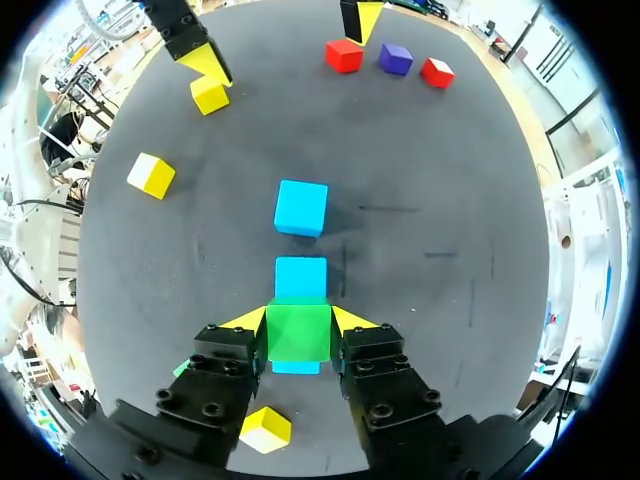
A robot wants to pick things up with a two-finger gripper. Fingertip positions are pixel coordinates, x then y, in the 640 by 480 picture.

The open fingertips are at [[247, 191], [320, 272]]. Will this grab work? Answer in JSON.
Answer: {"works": false, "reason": "slips"}

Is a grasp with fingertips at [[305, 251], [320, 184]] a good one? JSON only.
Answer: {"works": true}

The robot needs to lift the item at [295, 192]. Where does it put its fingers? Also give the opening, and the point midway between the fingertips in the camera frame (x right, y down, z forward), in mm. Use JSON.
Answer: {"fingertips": [[266, 209], [338, 219]], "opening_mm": 53, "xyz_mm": [-3, -13, 151]}

